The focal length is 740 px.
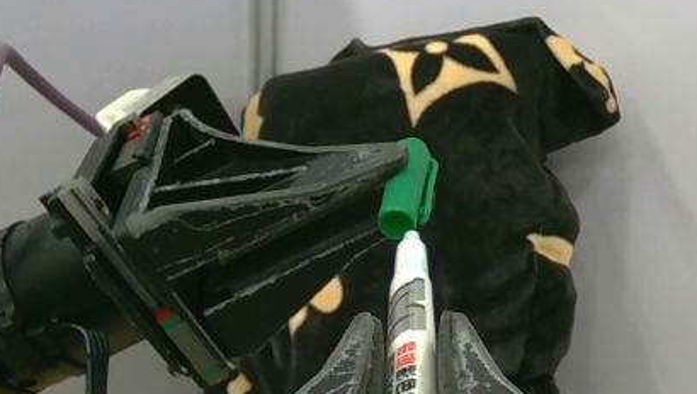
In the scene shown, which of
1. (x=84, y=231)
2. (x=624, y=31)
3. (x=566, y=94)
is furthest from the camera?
(x=624, y=31)

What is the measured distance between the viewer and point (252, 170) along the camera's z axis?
25.7cm

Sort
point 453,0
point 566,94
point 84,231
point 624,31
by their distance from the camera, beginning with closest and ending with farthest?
point 84,231 < point 566,94 < point 624,31 < point 453,0

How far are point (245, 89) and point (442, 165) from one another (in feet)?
1.187

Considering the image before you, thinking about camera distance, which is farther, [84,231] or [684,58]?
[684,58]

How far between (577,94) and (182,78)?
41.4cm

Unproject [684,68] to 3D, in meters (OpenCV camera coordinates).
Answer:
(0.318, -0.122, 0.667)

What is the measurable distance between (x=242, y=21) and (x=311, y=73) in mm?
197

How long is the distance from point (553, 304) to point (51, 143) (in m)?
0.488

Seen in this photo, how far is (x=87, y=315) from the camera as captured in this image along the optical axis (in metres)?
0.253

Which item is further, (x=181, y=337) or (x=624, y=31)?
(x=624, y=31)

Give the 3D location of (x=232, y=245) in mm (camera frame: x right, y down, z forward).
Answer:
(-34, 14, 223)

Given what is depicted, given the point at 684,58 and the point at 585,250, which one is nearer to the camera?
the point at 684,58

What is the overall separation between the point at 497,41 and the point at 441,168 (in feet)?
0.424

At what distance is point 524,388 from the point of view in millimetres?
633

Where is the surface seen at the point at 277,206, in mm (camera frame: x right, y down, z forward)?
(-20, 3, 220)

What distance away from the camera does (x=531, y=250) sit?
657 mm

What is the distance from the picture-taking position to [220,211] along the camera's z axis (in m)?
0.219

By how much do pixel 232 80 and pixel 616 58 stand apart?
44.4cm

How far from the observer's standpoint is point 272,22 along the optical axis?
3.073 feet

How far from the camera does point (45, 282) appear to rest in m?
0.254

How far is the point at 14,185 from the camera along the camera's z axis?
2.303 feet

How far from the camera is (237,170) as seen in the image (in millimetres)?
262
